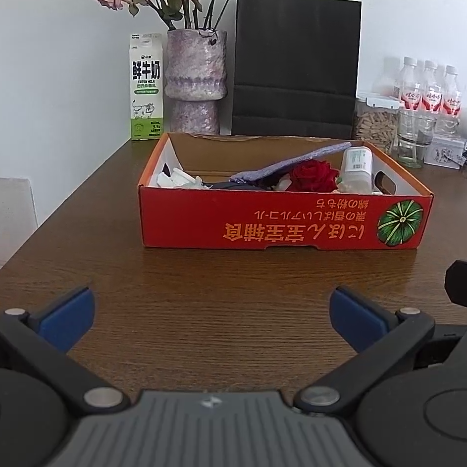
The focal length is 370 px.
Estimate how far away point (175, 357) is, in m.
0.262
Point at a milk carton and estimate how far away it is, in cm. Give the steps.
Pixel: (147, 87)
Opposite edges: (129, 87), (162, 86)
Size in the image = √((162 − 129)² + (87 − 86)²) = 33 px
True size ≈ 7.1 cm
Depth = focal length × true size / size in the image = 370 × 7.1 / 33 = 79.6 cm
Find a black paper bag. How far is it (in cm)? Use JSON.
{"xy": [298, 63], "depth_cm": 70.7}
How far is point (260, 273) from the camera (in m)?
0.363
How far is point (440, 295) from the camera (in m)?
0.321
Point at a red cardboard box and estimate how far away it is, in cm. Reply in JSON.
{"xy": [281, 226], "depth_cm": 38.4}
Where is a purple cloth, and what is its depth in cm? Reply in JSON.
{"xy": [290, 164], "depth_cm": 41.8}
